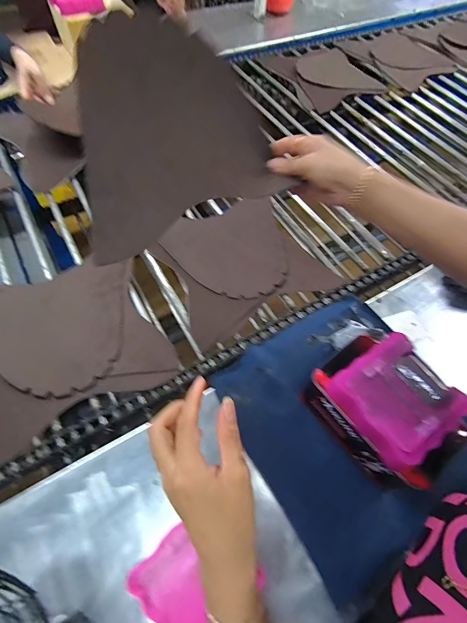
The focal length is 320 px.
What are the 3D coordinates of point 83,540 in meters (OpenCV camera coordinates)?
(-0.168, 0.259, 0.366)

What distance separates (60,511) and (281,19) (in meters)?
1.512

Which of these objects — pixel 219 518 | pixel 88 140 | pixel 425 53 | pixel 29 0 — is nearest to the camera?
pixel 219 518

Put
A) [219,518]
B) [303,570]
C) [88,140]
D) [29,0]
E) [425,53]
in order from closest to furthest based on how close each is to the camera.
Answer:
[219,518] → [88,140] → [303,570] → [29,0] → [425,53]

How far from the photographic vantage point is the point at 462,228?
0.352 m

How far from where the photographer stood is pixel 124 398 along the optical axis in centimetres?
46.6

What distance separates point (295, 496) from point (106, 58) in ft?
1.690

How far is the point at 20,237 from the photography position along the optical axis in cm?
68.8

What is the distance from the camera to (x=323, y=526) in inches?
14.25

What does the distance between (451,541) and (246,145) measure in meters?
0.441

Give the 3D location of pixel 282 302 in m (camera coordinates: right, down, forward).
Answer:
(0.085, -0.015, 0.558)

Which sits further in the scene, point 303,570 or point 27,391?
point 27,391

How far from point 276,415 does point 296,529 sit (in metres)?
0.130

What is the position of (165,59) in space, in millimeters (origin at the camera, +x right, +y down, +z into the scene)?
(-73, -272, 352)

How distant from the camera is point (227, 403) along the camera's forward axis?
27.6 centimetres

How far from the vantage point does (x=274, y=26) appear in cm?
115.9

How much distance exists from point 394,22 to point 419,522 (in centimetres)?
158.7

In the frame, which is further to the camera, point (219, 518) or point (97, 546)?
point (97, 546)

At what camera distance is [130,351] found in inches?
19.62

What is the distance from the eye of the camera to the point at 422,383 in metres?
0.343

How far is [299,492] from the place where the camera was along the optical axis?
1.243 ft

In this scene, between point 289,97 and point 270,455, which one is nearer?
point 270,455

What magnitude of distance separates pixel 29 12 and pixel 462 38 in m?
1.400
